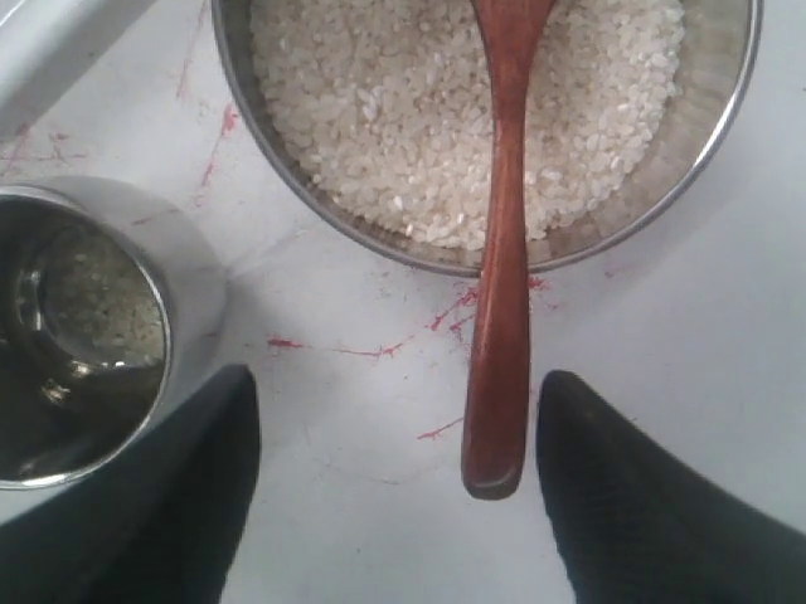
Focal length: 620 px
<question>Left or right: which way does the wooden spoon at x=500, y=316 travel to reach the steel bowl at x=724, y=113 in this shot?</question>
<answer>right</answer>
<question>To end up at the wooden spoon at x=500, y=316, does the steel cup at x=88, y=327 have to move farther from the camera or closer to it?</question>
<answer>closer</answer>
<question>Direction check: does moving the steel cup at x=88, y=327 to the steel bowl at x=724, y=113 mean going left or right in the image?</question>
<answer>right</answer>
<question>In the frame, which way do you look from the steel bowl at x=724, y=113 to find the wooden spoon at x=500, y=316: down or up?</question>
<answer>down</answer>
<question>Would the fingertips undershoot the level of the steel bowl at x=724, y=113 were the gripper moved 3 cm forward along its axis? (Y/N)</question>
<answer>Y</answer>
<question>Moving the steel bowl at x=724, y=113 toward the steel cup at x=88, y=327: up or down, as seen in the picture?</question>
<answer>down</answer>
